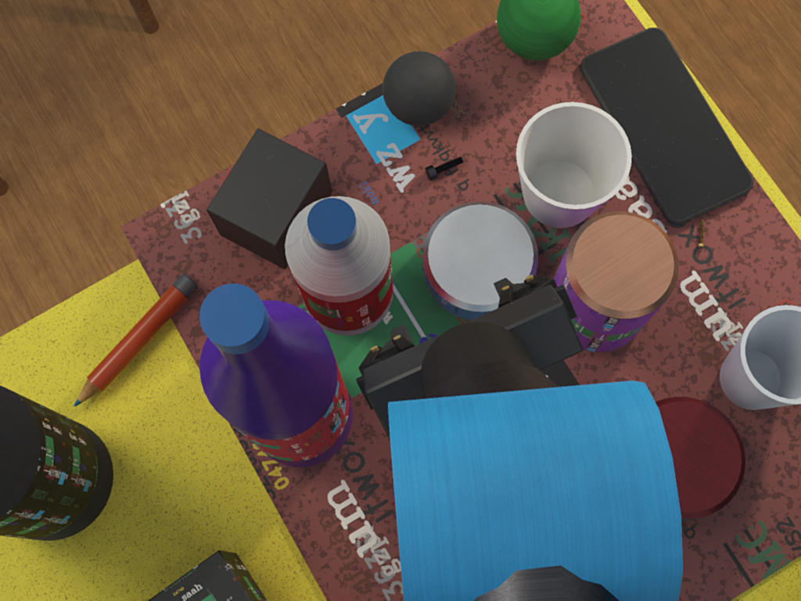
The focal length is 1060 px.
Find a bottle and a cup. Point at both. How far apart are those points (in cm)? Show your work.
Bottle: at (273, 376), depth ≈ 55.2 cm
Cup: at (571, 162), depth ≈ 82.3 cm
Offset across the image ≈ 24.8 cm
Depth offset = 82.3 − 55.2 = 27.1 cm
Straight-line distance = √(offset across the image² + depth offset²) = √(24.8² + 27.1²) = 36.7 cm
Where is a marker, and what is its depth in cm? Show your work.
Position in the image: (138, 337)
Opposite edges: (74, 405), (191, 280)
Apparent size = √((191 − 74)² + (405 − 280)²) = 171 px
Real size ≈ 12.5 cm
Distance from the camera = focal length × real size / apparent size = 1060 × 12.5 / 171 = 77.5 cm
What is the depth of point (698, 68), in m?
1.804
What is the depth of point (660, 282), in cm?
68.7
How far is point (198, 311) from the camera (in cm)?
80.1
